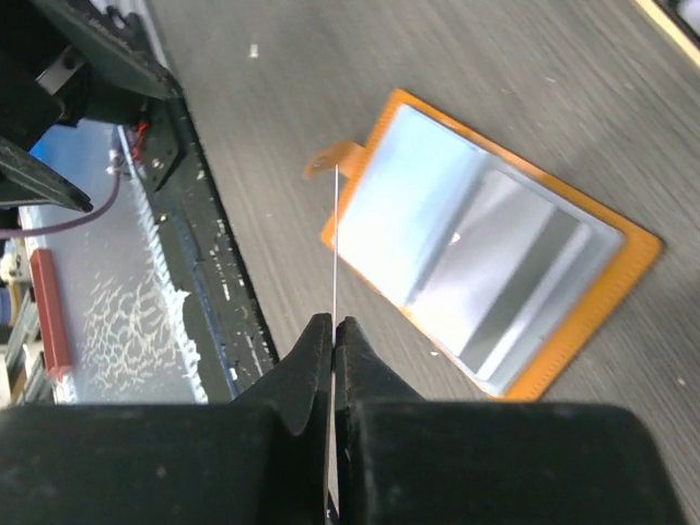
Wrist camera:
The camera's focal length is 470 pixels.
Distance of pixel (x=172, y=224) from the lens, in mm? It's roughly 455 millimeters from the lens.
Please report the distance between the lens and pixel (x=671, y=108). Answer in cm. It's 18.2 centimeters away.
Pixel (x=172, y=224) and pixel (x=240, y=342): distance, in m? Just about 0.148 meters.
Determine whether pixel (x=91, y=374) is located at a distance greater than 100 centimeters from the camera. No.
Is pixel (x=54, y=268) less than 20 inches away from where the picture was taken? No.
